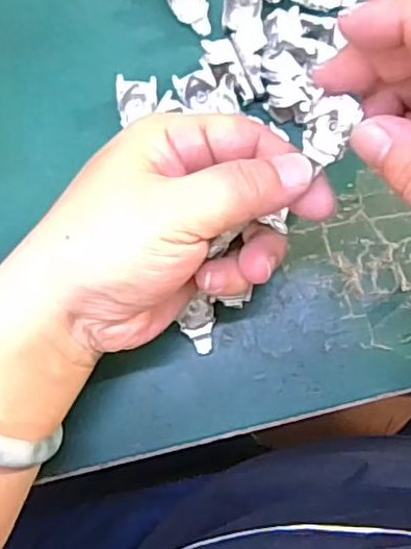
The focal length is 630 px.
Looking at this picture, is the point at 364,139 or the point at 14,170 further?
the point at 14,170

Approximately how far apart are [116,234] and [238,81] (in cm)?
12.3

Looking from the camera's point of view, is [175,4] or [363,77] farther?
[175,4]

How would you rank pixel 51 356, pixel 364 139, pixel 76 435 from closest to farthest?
pixel 364 139, pixel 51 356, pixel 76 435

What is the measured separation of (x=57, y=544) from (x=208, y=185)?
305 millimetres

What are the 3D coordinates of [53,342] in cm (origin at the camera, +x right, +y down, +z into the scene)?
(-5.2, 2.3, 21.9)

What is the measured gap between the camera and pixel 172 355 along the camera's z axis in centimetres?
28.1

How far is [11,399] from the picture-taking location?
22.0 centimetres

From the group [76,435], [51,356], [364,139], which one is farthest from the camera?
[76,435]

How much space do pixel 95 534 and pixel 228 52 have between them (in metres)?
0.29

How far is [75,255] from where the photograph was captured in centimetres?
20.6

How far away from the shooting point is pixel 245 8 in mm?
301

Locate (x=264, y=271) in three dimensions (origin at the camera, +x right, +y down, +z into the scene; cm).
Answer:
(2.2, -0.1, 22.9)

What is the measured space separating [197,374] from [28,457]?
0.08 meters

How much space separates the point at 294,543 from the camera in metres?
0.27

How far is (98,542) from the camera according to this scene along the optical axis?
38.8cm

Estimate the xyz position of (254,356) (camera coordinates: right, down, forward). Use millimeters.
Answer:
(22, 36, 279)

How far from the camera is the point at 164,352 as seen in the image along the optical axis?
0.924ft

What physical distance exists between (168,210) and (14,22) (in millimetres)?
172

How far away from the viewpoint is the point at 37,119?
307mm

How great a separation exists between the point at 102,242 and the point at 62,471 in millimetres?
124

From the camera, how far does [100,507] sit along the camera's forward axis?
1.347 ft
